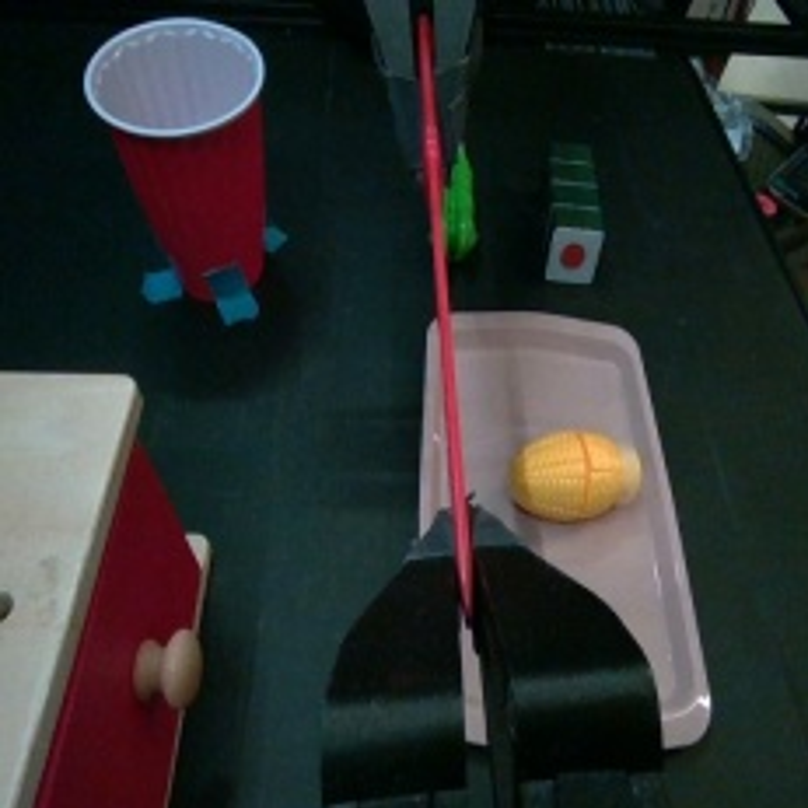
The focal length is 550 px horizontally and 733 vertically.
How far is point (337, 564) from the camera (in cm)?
30.9
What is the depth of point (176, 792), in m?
0.251
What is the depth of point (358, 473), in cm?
33.6
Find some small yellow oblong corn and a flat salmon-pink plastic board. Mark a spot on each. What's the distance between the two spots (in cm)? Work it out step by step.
Small yellow oblong corn: at (578, 470), depth ≈ 30.3 cm
Flat salmon-pink plastic board: at (666, 561), depth ≈ 31.6 cm
Offset across the image ≈ 6.7 cm
Depth offset = 31.6 - 30.3 = 1.3 cm
Distance = √(offset across the image² + depth offset²) = √(6.7² + 1.3²) = 6.8 cm
